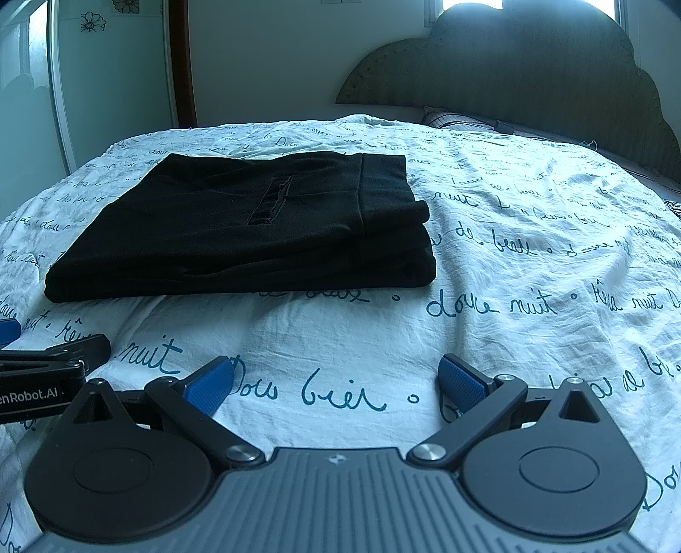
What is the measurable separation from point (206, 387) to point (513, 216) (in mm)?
257

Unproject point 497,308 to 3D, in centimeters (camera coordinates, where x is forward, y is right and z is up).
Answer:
(15.4, 8.7, -1.4)

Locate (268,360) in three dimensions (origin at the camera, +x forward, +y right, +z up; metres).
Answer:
(0.138, -0.030, -0.035)

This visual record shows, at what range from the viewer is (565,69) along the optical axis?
2.926 feet

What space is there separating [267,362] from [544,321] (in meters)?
0.144

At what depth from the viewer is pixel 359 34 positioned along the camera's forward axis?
3.348ft

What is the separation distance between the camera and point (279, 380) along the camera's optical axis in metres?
0.129

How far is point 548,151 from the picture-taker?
50.6 centimetres

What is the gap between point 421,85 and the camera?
110.7 centimetres

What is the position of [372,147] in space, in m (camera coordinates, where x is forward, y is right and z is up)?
(0.406, 0.050, 0.185)

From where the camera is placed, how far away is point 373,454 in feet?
0.174

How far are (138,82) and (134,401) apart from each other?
4.646 feet

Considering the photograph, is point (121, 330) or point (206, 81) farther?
point (206, 81)

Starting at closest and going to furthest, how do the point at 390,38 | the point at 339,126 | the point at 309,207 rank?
the point at 309,207
the point at 339,126
the point at 390,38

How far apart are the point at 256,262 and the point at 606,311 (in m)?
0.209

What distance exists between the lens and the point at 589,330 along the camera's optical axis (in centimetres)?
13.0

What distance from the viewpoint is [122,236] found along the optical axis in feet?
0.604

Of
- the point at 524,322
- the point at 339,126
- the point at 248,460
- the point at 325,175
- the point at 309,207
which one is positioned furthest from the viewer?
the point at 339,126

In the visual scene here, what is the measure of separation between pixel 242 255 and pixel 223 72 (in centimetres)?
147.3

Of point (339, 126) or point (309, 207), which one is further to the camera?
point (339, 126)

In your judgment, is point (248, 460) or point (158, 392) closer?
point (248, 460)

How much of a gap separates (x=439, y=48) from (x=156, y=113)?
4.113ft

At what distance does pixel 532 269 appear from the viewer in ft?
0.590
